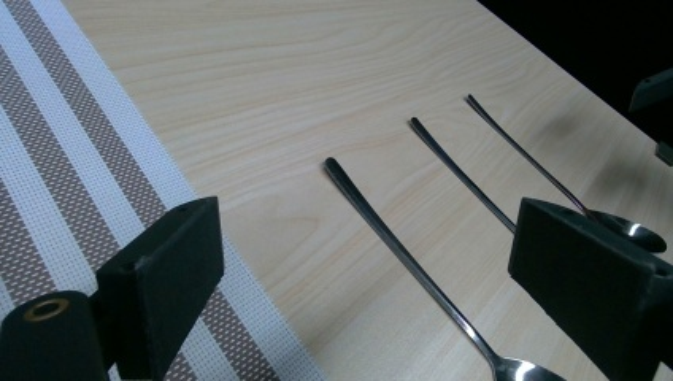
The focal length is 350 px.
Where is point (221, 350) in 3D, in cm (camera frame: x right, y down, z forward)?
(-4.3, 5.9, 12.8)

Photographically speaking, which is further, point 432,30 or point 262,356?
point 432,30

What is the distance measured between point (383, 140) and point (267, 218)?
105mm

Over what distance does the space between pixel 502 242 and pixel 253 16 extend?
0.244m

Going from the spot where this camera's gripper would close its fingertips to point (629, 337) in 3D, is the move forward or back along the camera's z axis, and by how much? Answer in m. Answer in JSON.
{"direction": "back", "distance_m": 0.052}

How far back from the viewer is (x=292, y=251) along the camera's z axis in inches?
6.39

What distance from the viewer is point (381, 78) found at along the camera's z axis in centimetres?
28.1

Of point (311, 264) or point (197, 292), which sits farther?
point (311, 264)

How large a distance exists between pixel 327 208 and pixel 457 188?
0.101 metres

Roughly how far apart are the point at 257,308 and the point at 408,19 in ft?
1.131

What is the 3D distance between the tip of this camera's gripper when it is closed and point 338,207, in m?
0.075

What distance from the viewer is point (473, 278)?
7.57 inches

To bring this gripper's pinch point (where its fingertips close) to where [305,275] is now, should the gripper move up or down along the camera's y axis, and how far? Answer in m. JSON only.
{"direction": "down", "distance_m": 0.031}

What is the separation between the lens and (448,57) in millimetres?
350

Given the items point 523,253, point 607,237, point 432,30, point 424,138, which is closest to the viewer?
point 607,237

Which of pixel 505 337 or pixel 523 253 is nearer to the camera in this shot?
pixel 523 253

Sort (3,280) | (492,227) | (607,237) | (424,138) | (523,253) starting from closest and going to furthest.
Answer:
(607,237) → (523,253) → (3,280) → (492,227) → (424,138)

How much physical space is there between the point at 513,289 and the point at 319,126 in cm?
15.1

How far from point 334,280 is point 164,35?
187 mm

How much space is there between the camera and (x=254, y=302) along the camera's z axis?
0.143m

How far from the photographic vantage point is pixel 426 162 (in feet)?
0.778

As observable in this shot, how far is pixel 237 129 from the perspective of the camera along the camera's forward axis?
0.637ft

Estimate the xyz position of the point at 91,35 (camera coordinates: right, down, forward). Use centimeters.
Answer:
(-14.1, -8.9, 19.6)

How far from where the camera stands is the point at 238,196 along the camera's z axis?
0.169m

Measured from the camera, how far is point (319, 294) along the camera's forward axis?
155 millimetres

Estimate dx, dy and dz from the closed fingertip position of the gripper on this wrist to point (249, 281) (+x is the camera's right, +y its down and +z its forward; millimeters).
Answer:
(-47, 31, 34)

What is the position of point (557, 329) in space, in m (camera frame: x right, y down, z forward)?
(0.125, 0.078, 0.192)
